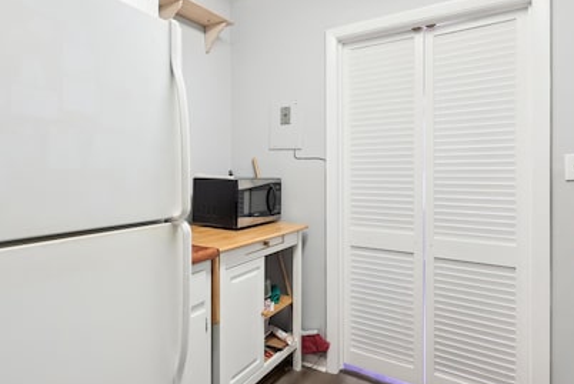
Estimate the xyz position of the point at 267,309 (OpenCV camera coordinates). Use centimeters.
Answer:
(-13, 65, 215)

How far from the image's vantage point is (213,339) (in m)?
1.68

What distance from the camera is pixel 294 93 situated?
2434mm

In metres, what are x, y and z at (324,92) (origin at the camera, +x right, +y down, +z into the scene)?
(0.21, -0.62, 2.34)

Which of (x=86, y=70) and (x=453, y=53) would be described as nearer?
(x=86, y=70)

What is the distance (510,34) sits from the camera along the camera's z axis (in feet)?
6.45

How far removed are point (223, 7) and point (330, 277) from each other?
195 cm

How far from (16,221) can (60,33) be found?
383 millimetres

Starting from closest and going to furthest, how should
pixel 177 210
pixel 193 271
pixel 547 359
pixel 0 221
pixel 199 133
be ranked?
1. pixel 0 221
2. pixel 177 210
3. pixel 193 271
4. pixel 547 359
5. pixel 199 133

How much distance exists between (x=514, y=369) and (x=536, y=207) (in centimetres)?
78

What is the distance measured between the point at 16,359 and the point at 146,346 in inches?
13.2

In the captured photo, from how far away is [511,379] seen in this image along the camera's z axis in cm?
204

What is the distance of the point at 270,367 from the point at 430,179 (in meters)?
1.33

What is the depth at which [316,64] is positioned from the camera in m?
2.37

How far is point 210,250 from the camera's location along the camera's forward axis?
1559 mm

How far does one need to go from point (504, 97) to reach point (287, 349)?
1750 millimetres

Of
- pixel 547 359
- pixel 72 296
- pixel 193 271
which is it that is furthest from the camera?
pixel 547 359

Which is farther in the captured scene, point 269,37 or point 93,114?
point 269,37

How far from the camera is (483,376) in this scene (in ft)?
6.87

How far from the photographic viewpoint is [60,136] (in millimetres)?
689

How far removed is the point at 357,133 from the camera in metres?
2.33

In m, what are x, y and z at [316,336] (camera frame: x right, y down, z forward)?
(0.15, 0.87, 2.39)
